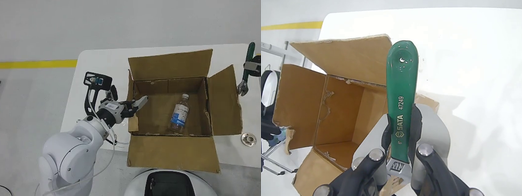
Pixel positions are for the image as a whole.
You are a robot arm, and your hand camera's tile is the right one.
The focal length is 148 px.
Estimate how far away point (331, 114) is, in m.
0.478
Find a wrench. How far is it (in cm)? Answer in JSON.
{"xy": [402, 83], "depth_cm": 10.0}
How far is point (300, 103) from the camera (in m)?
0.386
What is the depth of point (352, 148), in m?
0.512
